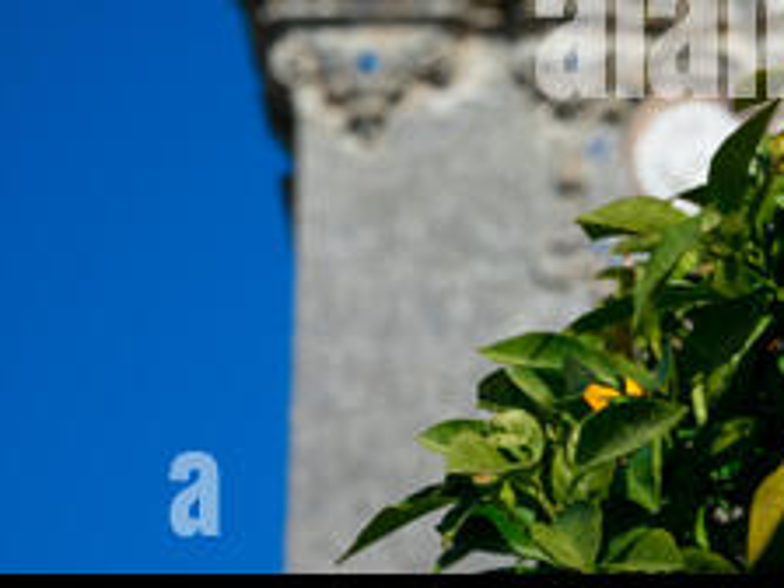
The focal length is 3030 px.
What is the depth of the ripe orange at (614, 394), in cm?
540.2
